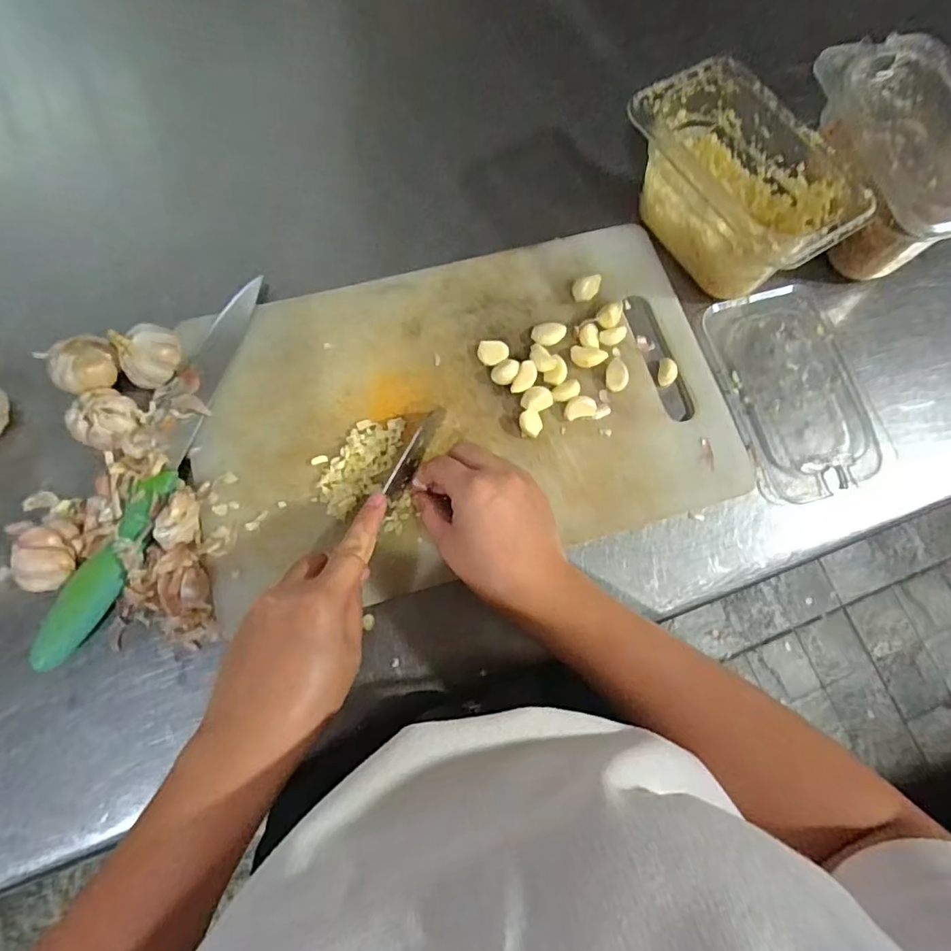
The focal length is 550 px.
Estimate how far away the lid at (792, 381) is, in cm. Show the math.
Edges: (753, 295), (832, 495)
Physical span across the view ≈ 17.0 cm
Apparent span = √((832 - 753)² + (495 - 295)²) = 215 px
Depth = focal length · physical span / apparent span = 550 · 17.0 / 215 = 43.5 cm
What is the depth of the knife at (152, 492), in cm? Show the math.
Edges: (262, 278), (40, 672)
Physical span across the view ≈ 32.0 cm
Apparent span = √((262 - 40)² + (672 - 278)²) = 452 px
Depth = focal length · physical span / apparent span = 550 · 32.0 / 452 = 38.9 cm
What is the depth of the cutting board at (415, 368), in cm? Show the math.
Edges: (193, 477), (707, 364)
Physical span across the view ≈ 40.4 cm
Apparent span = √((707 - 193)² + (477 - 364)²) = 526 px
Depth = focal length · physical span / apparent span = 550 · 40.4 / 526 = 42.2 cm
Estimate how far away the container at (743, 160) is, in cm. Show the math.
Edges: (652, 84), (807, 263)
Physical span across the view ≈ 18.3 cm
Apparent span = √((807 - 652)² + (263 - 84)²) = 237 px
Depth = focal length · physical span / apparent span = 550 · 18.3 / 237 = 42.5 cm
